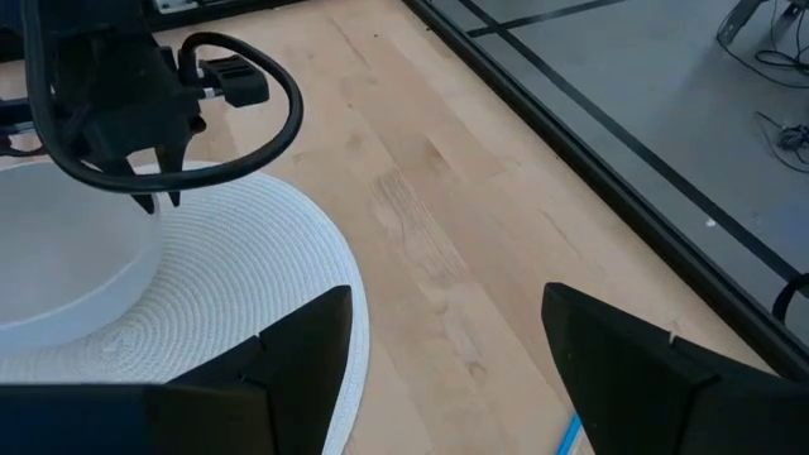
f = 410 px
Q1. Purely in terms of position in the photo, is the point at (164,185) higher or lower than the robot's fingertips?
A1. Higher.

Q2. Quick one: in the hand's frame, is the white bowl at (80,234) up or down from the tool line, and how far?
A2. Down by 6.8 cm.

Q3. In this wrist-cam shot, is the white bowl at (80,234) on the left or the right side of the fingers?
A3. left

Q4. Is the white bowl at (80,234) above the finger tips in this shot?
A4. Yes.

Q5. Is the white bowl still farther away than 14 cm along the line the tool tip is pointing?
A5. Yes.

